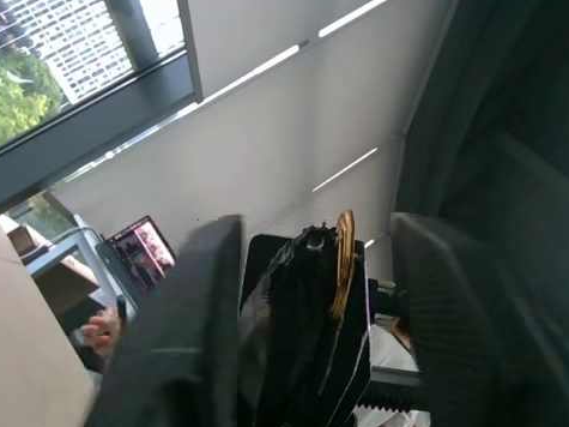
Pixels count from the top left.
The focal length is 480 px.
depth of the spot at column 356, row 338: 108 millimeters
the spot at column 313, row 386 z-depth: 110 millimeters
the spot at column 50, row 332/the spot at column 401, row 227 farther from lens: the spot at column 50, row 332
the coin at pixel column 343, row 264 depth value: 102 millimeters
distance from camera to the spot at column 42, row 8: 1607 millimeters
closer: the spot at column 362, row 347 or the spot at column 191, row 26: the spot at column 362, row 347
